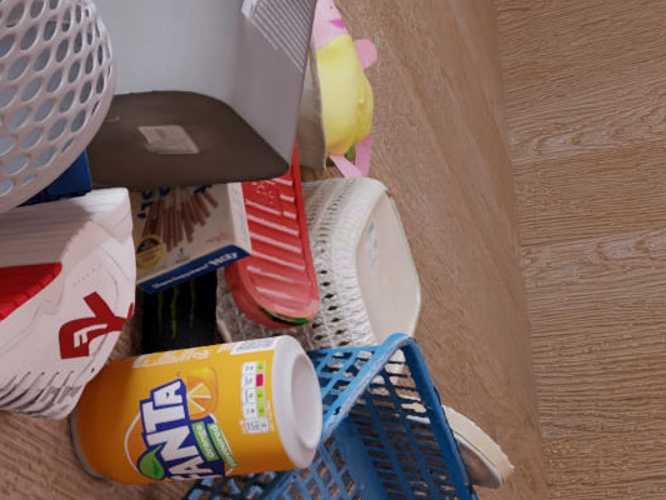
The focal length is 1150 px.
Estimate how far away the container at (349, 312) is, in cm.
96.5
